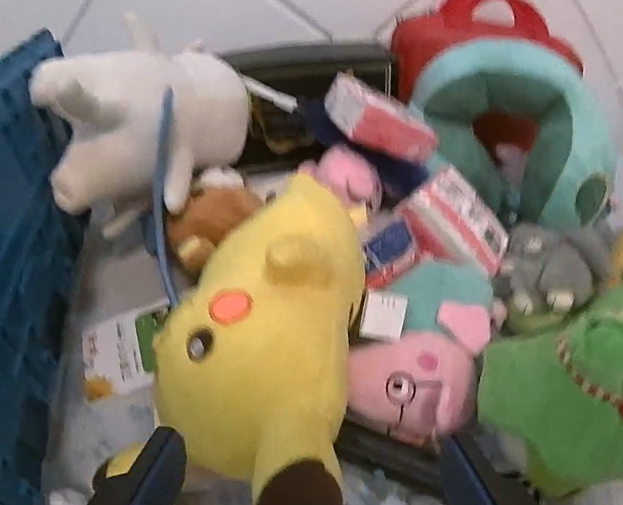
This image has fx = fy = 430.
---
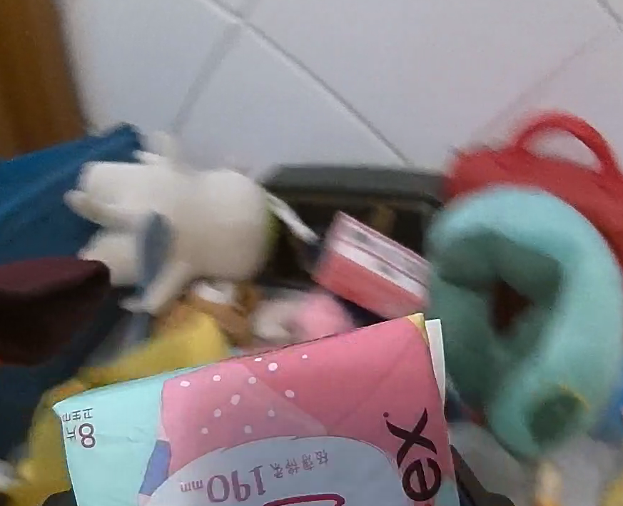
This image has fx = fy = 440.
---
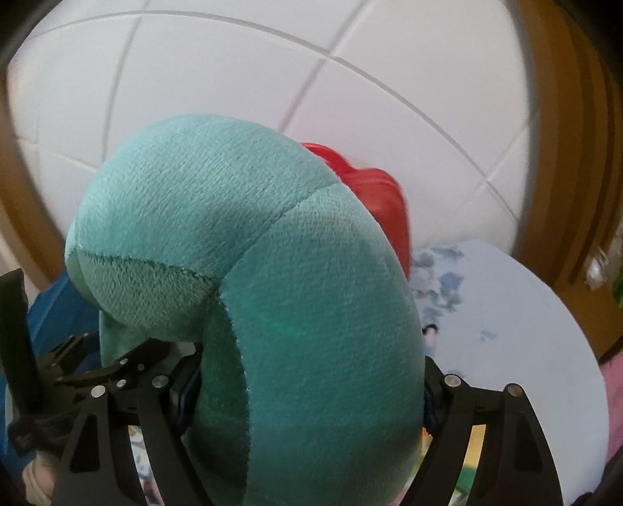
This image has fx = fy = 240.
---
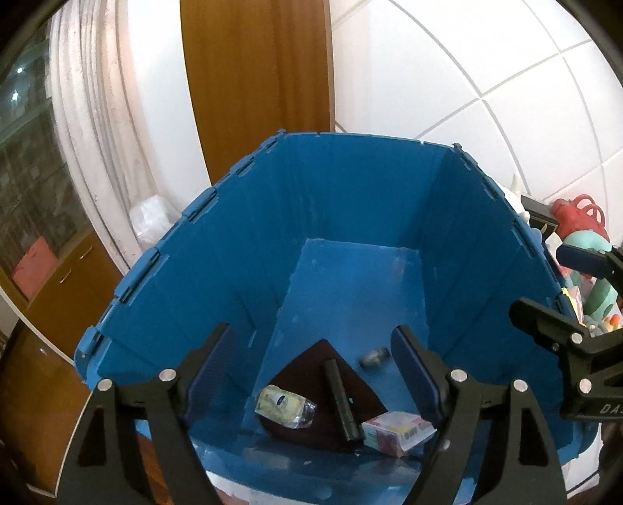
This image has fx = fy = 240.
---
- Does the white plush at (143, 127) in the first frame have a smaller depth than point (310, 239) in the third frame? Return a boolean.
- False
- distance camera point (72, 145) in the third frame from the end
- 0.670 m.
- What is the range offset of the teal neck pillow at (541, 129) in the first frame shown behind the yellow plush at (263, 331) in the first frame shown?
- 0.200 m.
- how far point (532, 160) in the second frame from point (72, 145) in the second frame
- 0.704 m.
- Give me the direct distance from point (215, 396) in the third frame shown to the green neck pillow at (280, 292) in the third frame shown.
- 0.043 m.
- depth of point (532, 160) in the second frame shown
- 0.486 m.
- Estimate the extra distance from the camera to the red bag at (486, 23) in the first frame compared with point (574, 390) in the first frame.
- 0.287 m.
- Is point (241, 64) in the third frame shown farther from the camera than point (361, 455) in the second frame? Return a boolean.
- True
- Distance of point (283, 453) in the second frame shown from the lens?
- 0.080 m.
